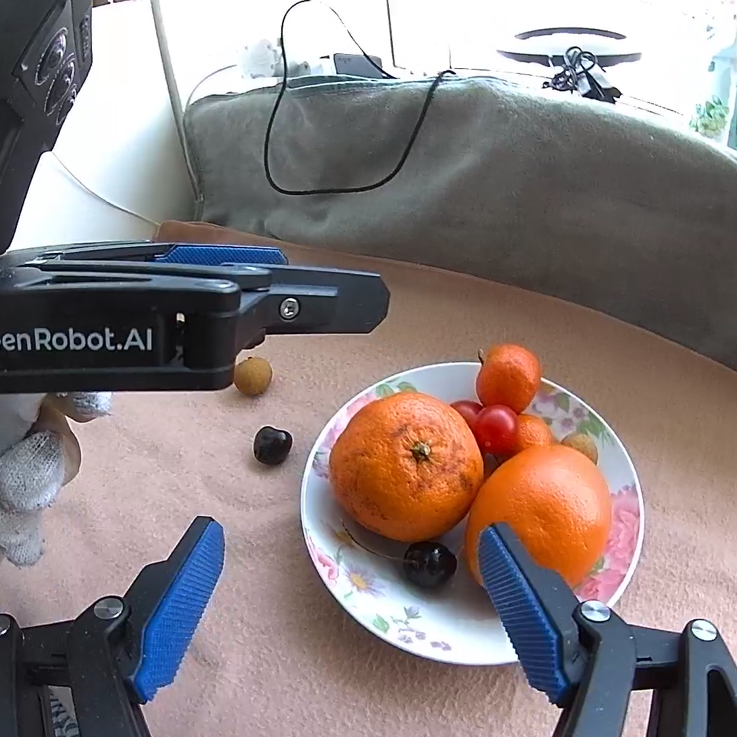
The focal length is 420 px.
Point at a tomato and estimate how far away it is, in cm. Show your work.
Position in the image: (496, 424)
Endpoints: (494, 405), (495, 456)
Apparent size = sqrt((495 - 494)^2 + (456 - 405)^2) = 51 px
True size ≈ 2.5 cm
Distance = focal length * true size / apparent size = 420 * 2.5 / 51 = 20.6 cm
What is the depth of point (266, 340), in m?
0.345
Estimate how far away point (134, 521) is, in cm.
23.0
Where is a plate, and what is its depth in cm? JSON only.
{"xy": [454, 626], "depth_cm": 15.8}
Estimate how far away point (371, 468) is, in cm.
17.5
